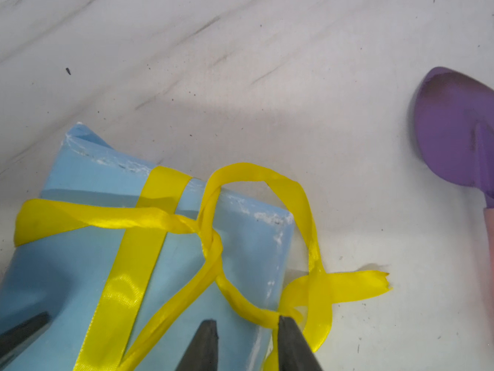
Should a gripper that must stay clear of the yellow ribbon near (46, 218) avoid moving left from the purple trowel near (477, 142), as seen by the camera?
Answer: Yes.
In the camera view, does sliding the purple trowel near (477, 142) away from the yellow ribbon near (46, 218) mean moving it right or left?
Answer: Right.
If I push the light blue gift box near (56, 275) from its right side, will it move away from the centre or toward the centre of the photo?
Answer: Away from the centre.
